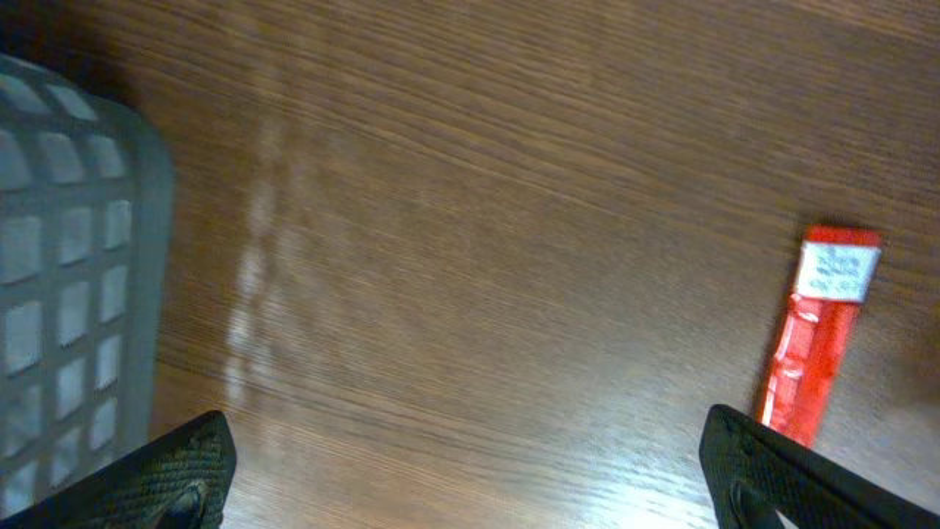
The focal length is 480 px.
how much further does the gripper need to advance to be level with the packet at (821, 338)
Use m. 0.124
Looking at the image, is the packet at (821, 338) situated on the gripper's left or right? right
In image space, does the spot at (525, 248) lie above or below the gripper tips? above
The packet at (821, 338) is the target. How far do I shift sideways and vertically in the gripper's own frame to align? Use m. right: 0.174, then down: 0.063
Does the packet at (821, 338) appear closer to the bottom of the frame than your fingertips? no
